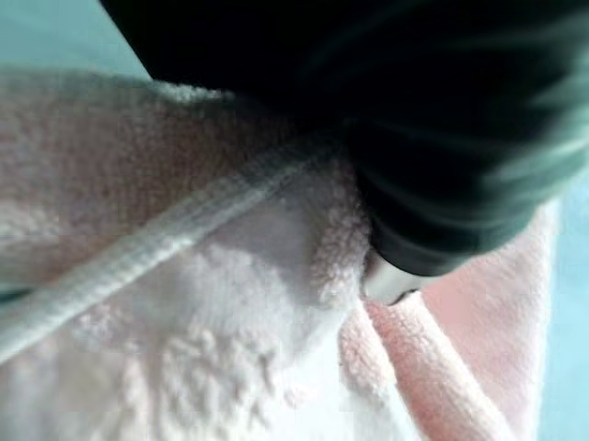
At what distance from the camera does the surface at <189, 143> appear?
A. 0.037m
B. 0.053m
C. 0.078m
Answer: C. 0.078m
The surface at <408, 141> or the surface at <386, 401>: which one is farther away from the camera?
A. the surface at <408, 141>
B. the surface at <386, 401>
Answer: B. the surface at <386, 401>
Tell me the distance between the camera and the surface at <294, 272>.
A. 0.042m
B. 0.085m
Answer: B. 0.085m
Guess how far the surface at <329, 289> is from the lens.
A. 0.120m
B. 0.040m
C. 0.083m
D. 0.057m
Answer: C. 0.083m
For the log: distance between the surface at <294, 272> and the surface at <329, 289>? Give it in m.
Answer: 0.011m
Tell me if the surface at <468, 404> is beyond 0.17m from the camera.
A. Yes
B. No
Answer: B. No
